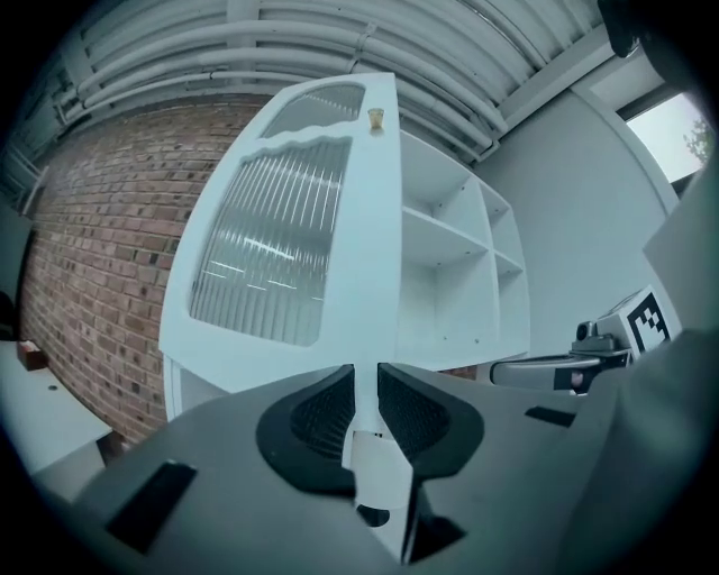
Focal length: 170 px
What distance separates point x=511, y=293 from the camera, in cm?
56.5 cm
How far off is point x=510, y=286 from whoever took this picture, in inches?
22.5 in
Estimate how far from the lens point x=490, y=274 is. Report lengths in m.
0.426 m
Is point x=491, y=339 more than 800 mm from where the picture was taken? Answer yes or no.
no
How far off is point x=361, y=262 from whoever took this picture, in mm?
127 mm
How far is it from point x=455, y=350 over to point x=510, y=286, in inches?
15.2 in
